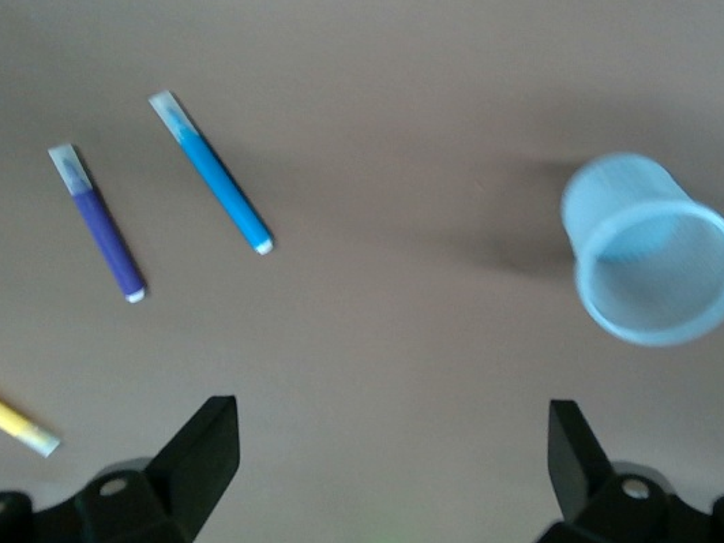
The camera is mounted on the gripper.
The blue marker at column 165, row 105 is the target; the vertical direction the pale blue cup needs to travel in the image is up.
Horizontal move in the image needed to bring the blue marker at column 165, row 105 to the pale blue cup: right.
Moving the pale blue cup over to the purple marker at column 74, row 176 requires a horizontal shift in the frame to the left.
